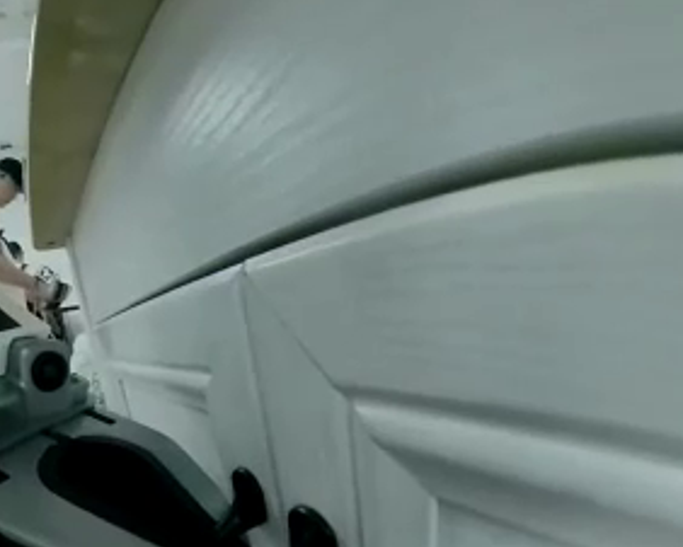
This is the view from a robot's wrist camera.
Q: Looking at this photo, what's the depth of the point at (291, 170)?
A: 3.1 in.
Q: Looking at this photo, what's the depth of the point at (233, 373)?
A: 4.3 in.
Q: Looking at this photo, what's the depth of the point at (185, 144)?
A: 4.5 in.
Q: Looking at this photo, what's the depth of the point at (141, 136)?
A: 5.6 in.
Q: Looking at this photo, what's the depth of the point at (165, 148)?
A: 4.9 in.
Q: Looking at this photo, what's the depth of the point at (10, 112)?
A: 105.1 in.
